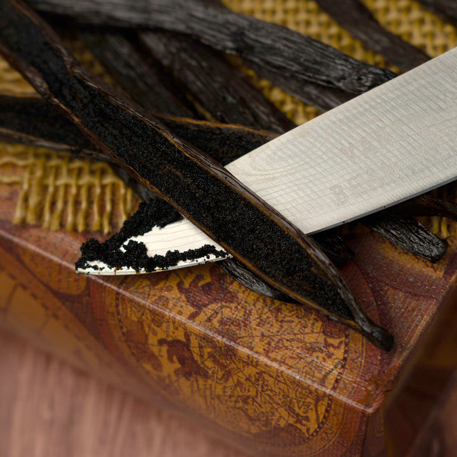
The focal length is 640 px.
Between the curved vanilla pod at (408, 235) and the vanilla bean at (214, 82), the one closer to the camera is the curved vanilla pod.
Straight-line distance, the vanilla bean at (214, 82) to the curved vanilla pod at (408, 235): 2.5 in.
